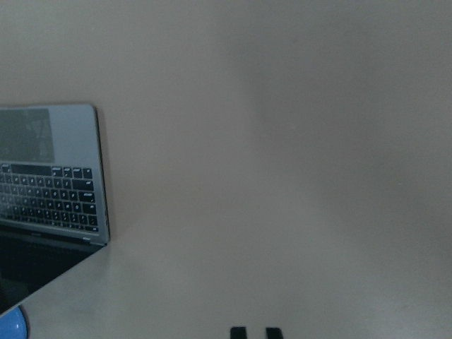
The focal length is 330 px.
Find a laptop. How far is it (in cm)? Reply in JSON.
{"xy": [54, 220], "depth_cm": 52.8}
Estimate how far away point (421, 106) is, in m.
0.317
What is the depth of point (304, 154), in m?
0.368
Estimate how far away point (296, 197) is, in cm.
38.0
